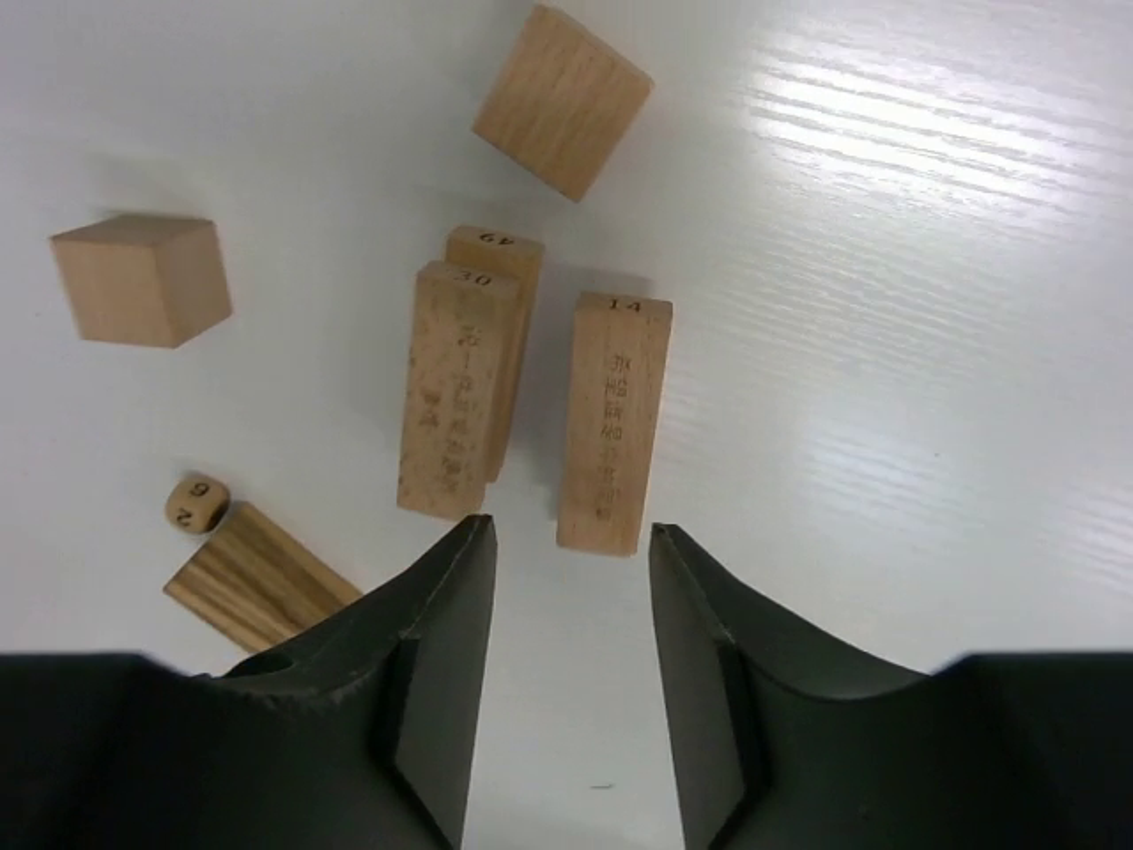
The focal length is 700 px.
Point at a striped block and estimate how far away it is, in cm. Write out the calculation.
Pixel: (261, 576)
Opposite edges: (226, 637), (299, 544)
Apparent size = sqrt((299 - 226)^2 + (637 - 544)^2) = 118 px
Actual size ≈ 4.1 cm
Depth = focal length * actual size / apparent size = 700 * 4.1 / 118 = 24.3 cm
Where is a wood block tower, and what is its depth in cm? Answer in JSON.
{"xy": [464, 379], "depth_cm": 18.9}
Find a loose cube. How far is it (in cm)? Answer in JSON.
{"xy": [142, 278], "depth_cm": 18.6}
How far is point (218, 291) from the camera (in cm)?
21.2
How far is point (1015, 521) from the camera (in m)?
0.218
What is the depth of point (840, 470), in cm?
21.8
